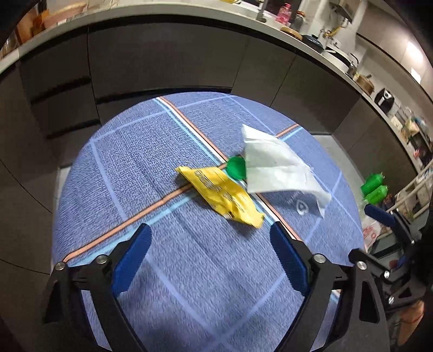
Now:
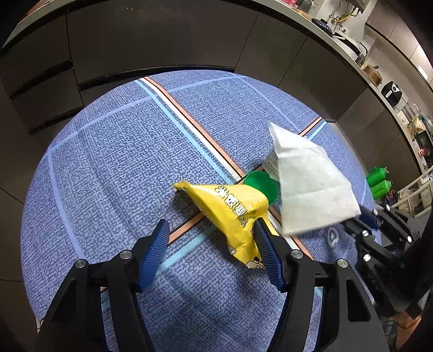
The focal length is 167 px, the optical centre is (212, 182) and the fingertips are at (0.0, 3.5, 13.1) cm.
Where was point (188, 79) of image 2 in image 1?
[191, 99]
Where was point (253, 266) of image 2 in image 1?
[228, 216]
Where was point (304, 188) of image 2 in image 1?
[263, 163]
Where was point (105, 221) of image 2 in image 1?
[136, 181]
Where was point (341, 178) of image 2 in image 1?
[295, 160]
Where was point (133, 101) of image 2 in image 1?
[153, 113]
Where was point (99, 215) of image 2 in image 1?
[133, 177]
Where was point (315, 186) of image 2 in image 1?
[272, 163]
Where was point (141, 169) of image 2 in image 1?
[161, 153]
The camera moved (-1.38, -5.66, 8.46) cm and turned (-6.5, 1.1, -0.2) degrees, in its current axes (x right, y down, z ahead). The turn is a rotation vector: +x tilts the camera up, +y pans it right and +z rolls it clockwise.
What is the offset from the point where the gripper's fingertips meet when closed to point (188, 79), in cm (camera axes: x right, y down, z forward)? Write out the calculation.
Same point in image 1: (191, 99)
Lens distortion: too large to triangulate
Estimated depth: about 22.3 cm
Right of the camera: about -3.8 cm
Down from the camera: about -16.2 cm
Offset = (right, down, depth) - fingertips = (-3.8, -16.2, 22.3) - (0.0, 3.5, 13.1) = (-3.8, -19.7, 9.2) cm
Between the fingers? no
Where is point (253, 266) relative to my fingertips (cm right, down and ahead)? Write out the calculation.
Same point in image 1: (228, 216)
Lens distortion: too large to triangulate
Estimated depth: about 11.2 cm
Right of the camera: about 3.1 cm
Down from the camera: about 6.3 cm
Offset = (right, down, depth) - fingertips = (3.1, 6.3, 11.2) - (0.0, 3.5, 13.1) = (3.1, 2.8, -1.9) cm
Between the fingers? no
